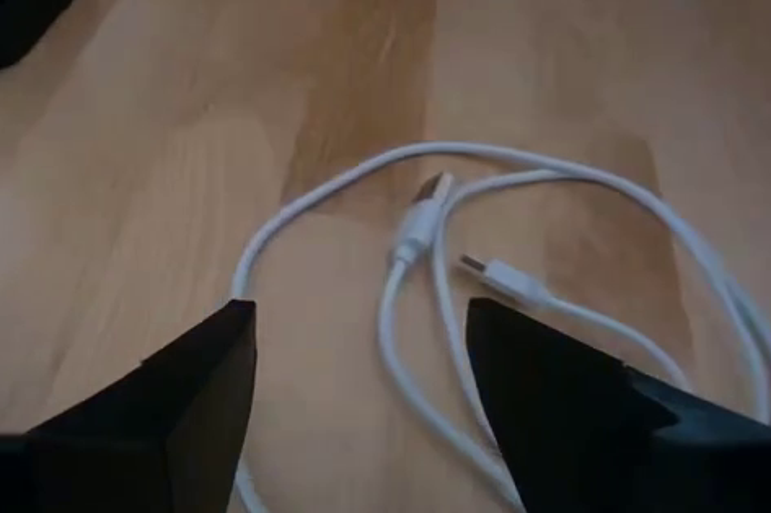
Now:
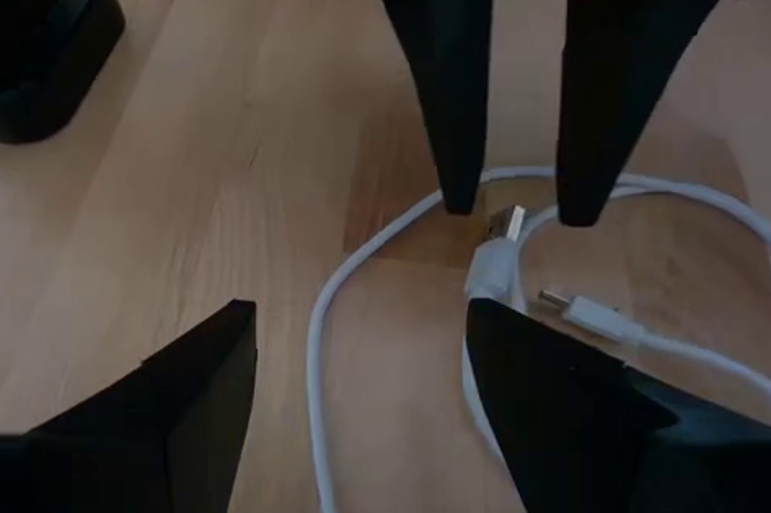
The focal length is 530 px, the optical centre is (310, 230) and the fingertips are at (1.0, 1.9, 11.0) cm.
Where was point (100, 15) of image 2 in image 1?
out of view
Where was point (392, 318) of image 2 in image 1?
[318, 268]
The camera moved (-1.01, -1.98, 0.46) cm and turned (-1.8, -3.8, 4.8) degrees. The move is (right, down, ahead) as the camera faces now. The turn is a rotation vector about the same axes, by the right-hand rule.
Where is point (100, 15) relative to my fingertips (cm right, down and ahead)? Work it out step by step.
Same point in image 1: out of view, so can't triangulate
Depth ≈ 19.9 cm
Right of the camera ≈ -8.0 cm
Down from the camera ≈ -8.2 cm
From the fingertips = (right, down, depth) − fingertips = (-8.0, -8.2, 19.9) − (1.0, 1.9, 11.0) = (-9.0, -10.1, 8.9) cm
Between the fingers? no
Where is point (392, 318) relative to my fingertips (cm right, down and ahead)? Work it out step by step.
Same point in image 1: (318, 268)
Lens distortion: small
With the camera's turn undone = (318, 268) rotated by (1.8, 3.8, -4.8) degrees = (356, 249)
Parallax in y = 249 − 318 = -69 px
Pixels from centre = 249 − 230 = 19 px
Depth = (focal length × move down − pixels from centre × move ahead) ÷ parallax = (530 × (-1.98) − 19 × 0.46) ÷ (-69) = (-1049.4 − 8.74) ÷ (-69) = -1058.14 ÷ (-69) = 15.3 cm
Right of the camera = (x − centre x) × depth ÷ focal length = (392 − 310) × 15.3 ÷ 530 = 2.4 cm
Down from the camera = (y − centre y) × depth ÷ focal length = (318 − 230) × 15.3 ÷ 530 = 2.5 cm
From the fingertips = (right, down, depth) − fingertips = (2.4, 2.5, 15.3) − (1.0, 1.9, 11.0) = (1.4, 0.6, 4.3) cm
Between the fingers? no
